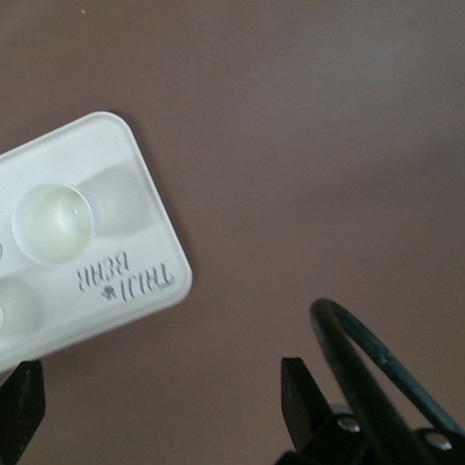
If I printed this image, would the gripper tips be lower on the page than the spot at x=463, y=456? No.
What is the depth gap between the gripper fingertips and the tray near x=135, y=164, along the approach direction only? Something like 10.9 in.
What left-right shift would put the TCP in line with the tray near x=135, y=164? It comes to 1.7 in to the left.
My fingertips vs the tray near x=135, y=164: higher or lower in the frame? The fingertips are lower in the frame.
